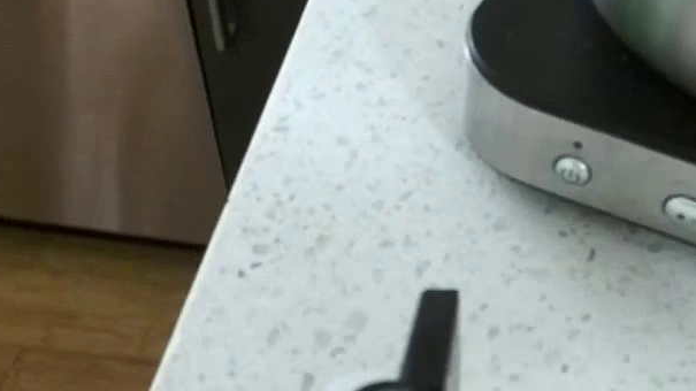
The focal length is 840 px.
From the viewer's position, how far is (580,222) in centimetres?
22.2

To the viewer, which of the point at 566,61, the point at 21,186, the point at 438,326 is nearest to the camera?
the point at 438,326

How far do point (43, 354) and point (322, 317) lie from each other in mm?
1104

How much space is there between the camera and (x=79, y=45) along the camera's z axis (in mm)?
1021

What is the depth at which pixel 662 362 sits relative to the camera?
0.190 metres

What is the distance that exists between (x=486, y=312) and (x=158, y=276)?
114.9cm

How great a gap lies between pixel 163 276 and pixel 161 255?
40 mm

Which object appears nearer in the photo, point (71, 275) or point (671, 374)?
point (671, 374)

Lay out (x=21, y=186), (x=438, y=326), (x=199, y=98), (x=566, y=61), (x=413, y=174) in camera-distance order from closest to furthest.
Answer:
(x=438, y=326) < (x=566, y=61) < (x=413, y=174) < (x=199, y=98) < (x=21, y=186)

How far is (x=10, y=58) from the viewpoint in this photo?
105.9 cm

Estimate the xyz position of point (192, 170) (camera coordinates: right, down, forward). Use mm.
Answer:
(-195, -31, 1156)

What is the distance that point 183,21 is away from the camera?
3.166ft

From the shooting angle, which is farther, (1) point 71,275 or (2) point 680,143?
(1) point 71,275

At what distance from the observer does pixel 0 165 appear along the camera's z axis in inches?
47.88

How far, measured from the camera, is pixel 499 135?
0.704 ft

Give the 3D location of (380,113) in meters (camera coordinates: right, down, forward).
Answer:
(0.010, -0.024, 0.254)

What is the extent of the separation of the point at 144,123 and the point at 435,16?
0.857 m

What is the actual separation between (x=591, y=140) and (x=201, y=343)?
0.336 feet

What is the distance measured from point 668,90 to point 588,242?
0.146ft

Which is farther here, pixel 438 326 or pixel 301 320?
pixel 301 320

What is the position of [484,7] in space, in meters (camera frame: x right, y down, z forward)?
(0.037, -0.051, 0.227)

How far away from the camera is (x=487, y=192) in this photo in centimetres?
23.0

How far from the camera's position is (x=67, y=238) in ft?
4.442
